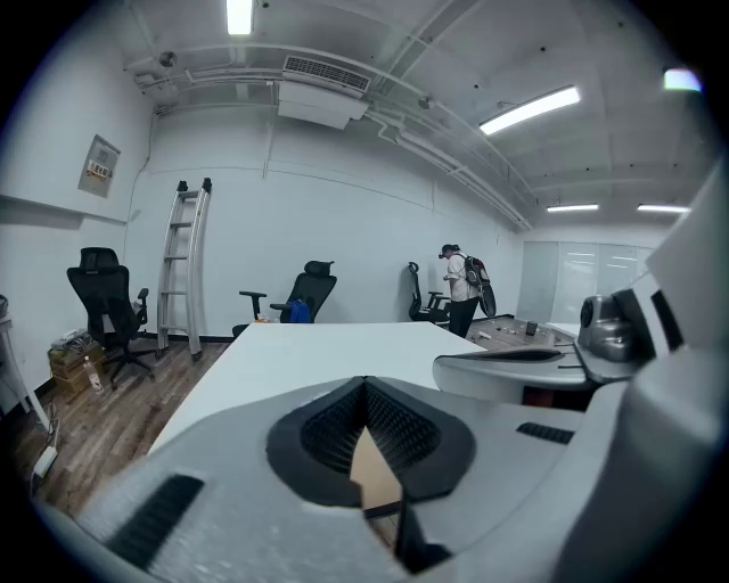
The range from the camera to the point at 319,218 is 2.06 m.
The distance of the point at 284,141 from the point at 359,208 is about 1.37 m.
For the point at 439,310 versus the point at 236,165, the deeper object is the point at 439,310.
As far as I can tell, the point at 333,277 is 1.51 m from the camera.
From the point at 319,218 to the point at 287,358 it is 2.03 m.
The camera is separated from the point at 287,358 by 0.41 m.
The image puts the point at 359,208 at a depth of 2.26 m.
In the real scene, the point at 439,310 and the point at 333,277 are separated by 1.73 m, point to point.
